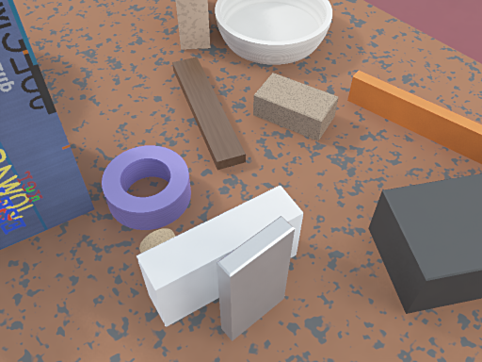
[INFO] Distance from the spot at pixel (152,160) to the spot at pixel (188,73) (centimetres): 10.1
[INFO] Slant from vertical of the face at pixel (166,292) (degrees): 0
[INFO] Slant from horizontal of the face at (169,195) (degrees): 0
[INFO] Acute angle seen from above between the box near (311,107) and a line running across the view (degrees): 30
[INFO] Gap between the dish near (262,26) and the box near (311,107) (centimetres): 2.8
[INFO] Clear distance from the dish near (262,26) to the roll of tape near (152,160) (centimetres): 12.3
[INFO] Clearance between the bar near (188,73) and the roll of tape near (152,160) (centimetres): 2.2
